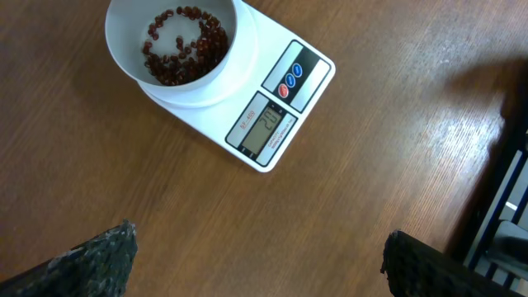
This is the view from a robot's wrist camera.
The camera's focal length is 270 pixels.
- Lateral offset, tool tip to the bowl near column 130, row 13? I need it in millimetres. Reply in plain English.
- About 130 mm left, I think.
- Robot self-check: advance 470 mm in gripper direction; still short of the bowl? Yes or no?
- no
- With 100 mm more along my pointing direction, would I still be short of the scale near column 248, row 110? Yes or no?
- yes
